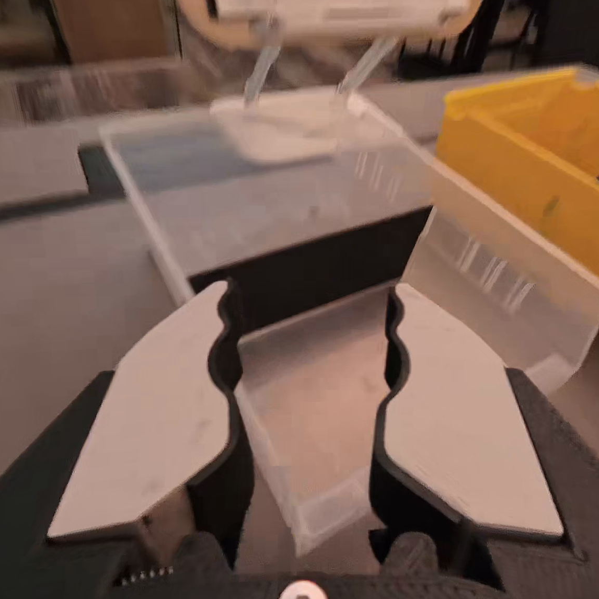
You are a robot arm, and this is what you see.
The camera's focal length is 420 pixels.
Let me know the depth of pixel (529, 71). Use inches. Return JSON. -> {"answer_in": 31.2}
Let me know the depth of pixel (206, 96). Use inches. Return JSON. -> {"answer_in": 91.2}
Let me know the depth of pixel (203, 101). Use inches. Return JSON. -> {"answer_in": 89.4}
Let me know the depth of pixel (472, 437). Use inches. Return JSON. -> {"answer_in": 2.9}
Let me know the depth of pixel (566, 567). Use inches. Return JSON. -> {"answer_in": 2.1}
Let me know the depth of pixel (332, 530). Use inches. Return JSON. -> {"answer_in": 7.5}
